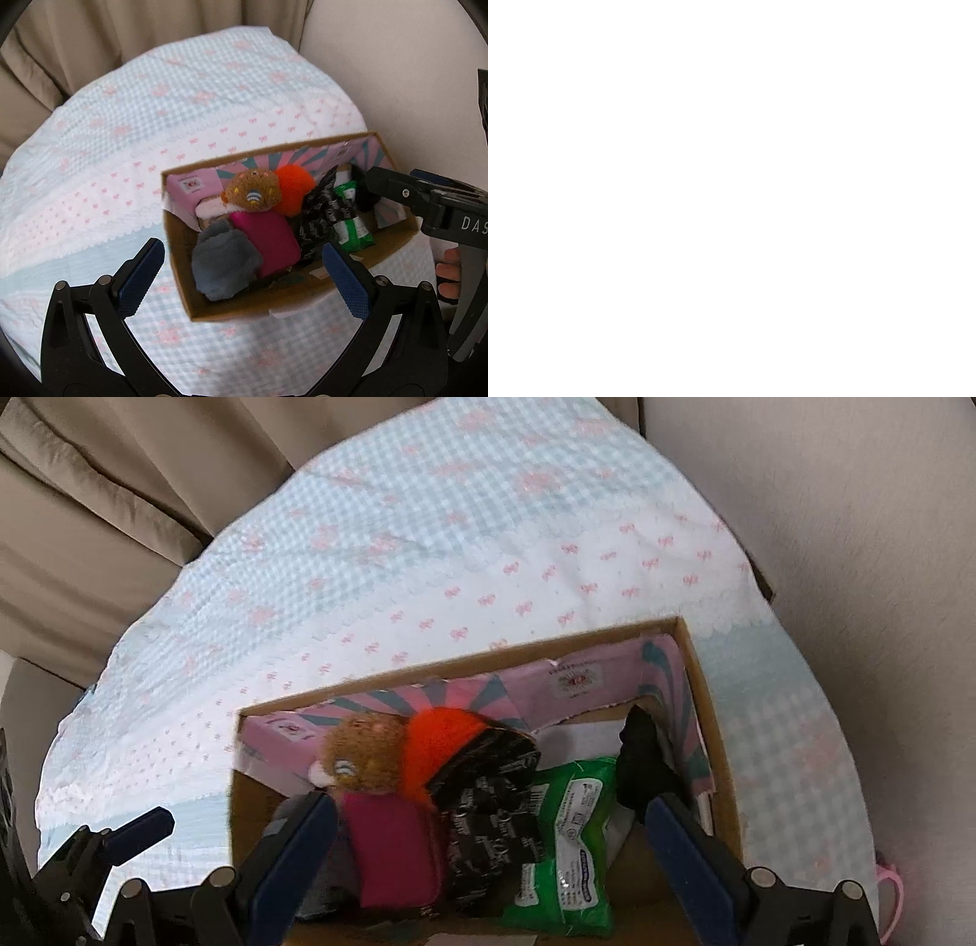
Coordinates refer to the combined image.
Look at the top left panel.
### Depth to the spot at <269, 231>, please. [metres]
0.244 m

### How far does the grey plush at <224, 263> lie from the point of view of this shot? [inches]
7.9 in

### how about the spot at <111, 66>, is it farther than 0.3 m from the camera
yep

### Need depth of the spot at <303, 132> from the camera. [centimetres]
34.5 cm

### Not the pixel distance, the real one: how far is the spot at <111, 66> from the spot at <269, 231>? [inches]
29.6 in

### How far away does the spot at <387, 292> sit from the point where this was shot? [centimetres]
5.2 cm

